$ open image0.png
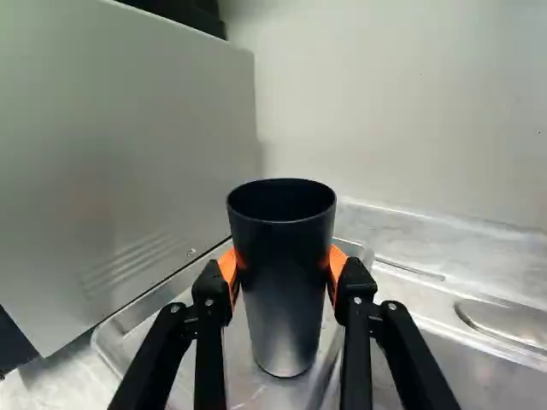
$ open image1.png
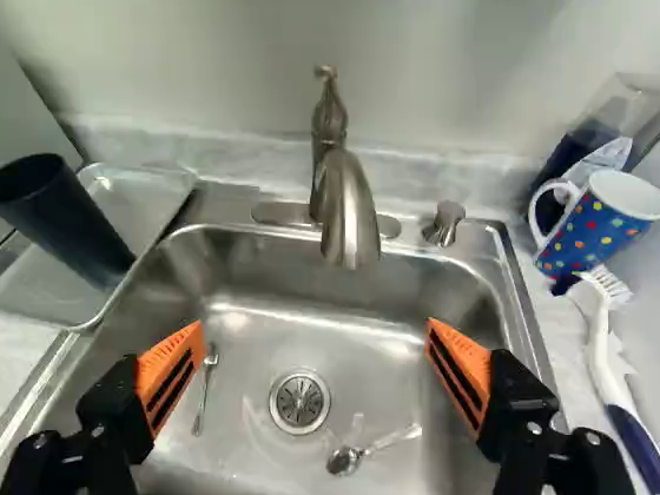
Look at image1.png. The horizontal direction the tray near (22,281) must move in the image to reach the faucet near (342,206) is right.
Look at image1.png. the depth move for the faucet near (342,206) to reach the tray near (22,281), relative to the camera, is farther
